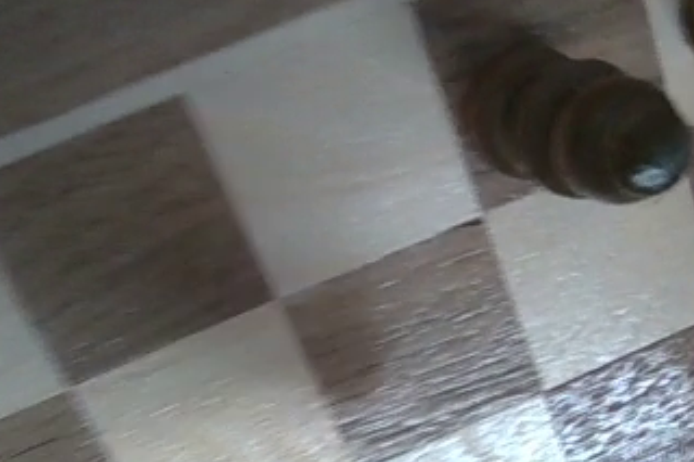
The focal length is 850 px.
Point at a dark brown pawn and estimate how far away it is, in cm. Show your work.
Location: (575, 126)
Opposite edges: (555, 192), (598, 62)
Size in the image = √((598 − 555)² + (192 − 62)²) = 137 px
Real size ≈ 1.4 cm
Distance from the camera = focal length × real size ÷ size in the image = 850 × 1.4 ÷ 137 = 8.7 cm
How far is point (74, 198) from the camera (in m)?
0.107
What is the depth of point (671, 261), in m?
0.126
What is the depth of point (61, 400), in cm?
11.4
